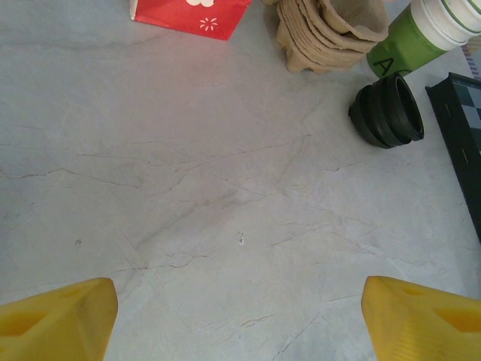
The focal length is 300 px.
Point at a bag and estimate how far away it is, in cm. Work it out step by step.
Pixel: (207, 18)
Edge pixels: (134, 19), (240, 19)
Span in pixels = 240 − 134 = 106 px
Physical span ≈ 11.1 cm
Depth = focal length × physical span ÷ span in pixels = 300 × 11.1 ÷ 106 = 31.4 cm
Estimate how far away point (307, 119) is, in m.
0.364
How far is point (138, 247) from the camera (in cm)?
23.8
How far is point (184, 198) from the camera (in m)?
0.267
